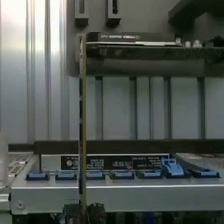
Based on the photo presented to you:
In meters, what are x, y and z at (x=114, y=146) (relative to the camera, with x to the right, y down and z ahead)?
(0.002, 0.038, 0.362)

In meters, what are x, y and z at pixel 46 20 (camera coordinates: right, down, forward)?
(-0.076, -0.106, 0.368)

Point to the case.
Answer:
(134, 184)

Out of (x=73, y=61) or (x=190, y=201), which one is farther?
(x=73, y=61)

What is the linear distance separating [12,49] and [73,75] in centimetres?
7.7

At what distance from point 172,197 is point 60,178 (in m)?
0.075

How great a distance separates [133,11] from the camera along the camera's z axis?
373 millimetres

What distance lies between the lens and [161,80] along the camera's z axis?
38.6 cm

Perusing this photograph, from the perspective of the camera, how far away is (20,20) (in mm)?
364

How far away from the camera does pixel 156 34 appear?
0.306 m

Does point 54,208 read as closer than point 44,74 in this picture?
Yes

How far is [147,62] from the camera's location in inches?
14.93

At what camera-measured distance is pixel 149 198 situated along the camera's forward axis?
0.697 feet

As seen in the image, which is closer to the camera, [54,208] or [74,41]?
[54,208]

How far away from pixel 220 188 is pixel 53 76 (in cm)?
22.2

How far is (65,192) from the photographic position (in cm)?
20.5

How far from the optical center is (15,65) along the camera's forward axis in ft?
1.192

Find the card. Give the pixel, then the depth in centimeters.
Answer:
[176, 45], 30.6 centimeters

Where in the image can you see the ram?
(84, 118)

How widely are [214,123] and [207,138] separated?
24 mm
